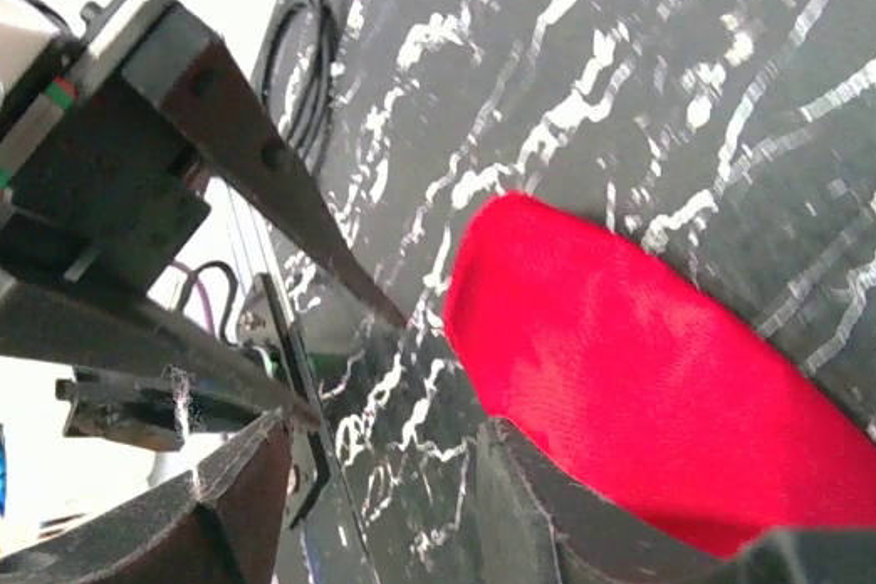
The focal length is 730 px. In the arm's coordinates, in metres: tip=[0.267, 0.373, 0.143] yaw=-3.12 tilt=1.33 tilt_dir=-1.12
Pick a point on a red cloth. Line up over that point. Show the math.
Red cloth: pixel (663, 405)
Where the gripper would land: (714, 445)
Gap right in the picture ≈ -0.016 m
Gap up in the picture ≈ 0.013 m
Picture right, in the arm's axes = (cos(yaw), sin(yaw)) = (cos(-3.12), sin(-3.12)) = (-1.000, -0.022)
Picture up, in the arm's axes = (-sin(yaw), cos(yaw)) = (0.022, -1.000)
Move = gap right · picture right + gap up · picture up = -0.016 · (-1.000, -0.022) + 0.013 · (0.022, -1.000) = (0.016, -0.013) m
Goal = tip + move = (0.267, 0.373) + (0.016, -0.013) = (0.283, 0.360) m
Distance to move = √(0.016² + (-0.013)²) = 0.021 m
Lined up before the move (within 0.02 m)? 0.021 ≥ 0.02, so no
